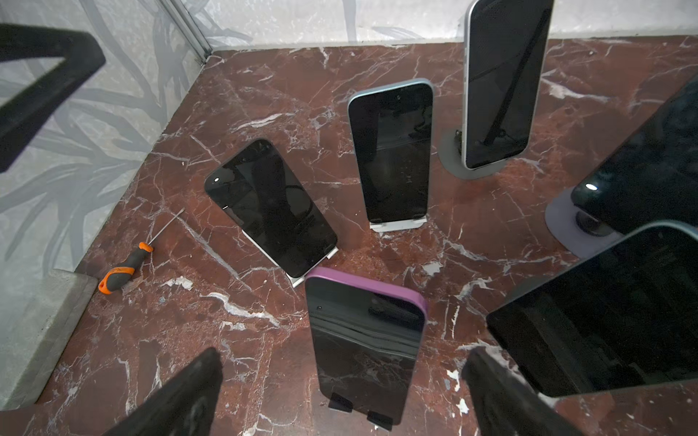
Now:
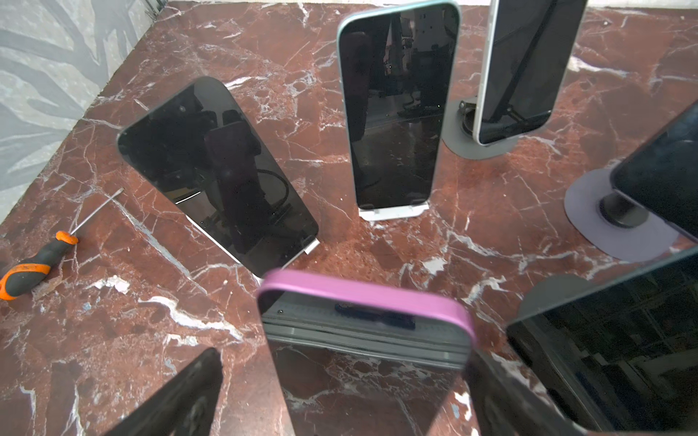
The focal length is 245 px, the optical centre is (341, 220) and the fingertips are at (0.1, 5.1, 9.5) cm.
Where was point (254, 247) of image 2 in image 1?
[286, 252]
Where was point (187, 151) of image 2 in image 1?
[238, 181]
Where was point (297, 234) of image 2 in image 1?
[320, 243]
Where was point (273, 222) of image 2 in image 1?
[299, 232]
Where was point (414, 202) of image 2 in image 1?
[415, 217]
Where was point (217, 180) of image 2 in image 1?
[260, 202]
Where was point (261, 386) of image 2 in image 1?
[294, 361]
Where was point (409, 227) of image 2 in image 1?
[411, 237]
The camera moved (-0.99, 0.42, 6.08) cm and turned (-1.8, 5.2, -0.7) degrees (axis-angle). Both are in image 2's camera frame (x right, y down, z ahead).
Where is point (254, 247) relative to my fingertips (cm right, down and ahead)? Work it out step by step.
Match in image 1: (286, 252)
Lens distortion: small
Corrected for the turn = (286, 252) rotated by (1.8, -5.2, 0.7) degrees = (262, 244)
Shift in x = 262 - 254 = 8 px, too small to triangulate
Depth ≈ 20.9 cm
Right of the camera = (x - centre x) · depth / focal length = (254 - 341) · 20.9 / 245 = -7.4 cm
Down from the camera = (y - centre y) · depth / focal length = (247 - 220) · 20.9 / 245 = 2.3 cm
Offset = (right, down, depth) - fingertips = (-7.4, 2.3, 20.9) - (0.1, 5.1, 9.5) = (-7.5, -2.8, 11.4) cm
If I closed now, would that point be between the fingertips? no
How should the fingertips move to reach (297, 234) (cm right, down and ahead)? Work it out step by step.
Match in image 1: (320, 243)
Lens distortion: small
Corrected for the turn = (320, 243) rotated by (1.8, -5.2, 0.7) degrees = (297, 235)
Shift in y = 235 - 234 = 1 px, too small to triangulate
Depth ≈ 22.5 cm
Right of the camera = (x - centre x) · depth / focal length = (297 - 341) · 22.5 / 245 = -4.0 cm
Down from the camera = (y - centre y) · depth / focal length = (234 - 220) · 22.5 / 245 = 1.3 cm
Offset = (right, down, depth) - fingertips = (-4.0, 1.3, 22.5) - (0.1, 5.1, 9.5) = (-4.1, -3.8, 13.0) cm
If I closed now, would that point be between the fingertips? no
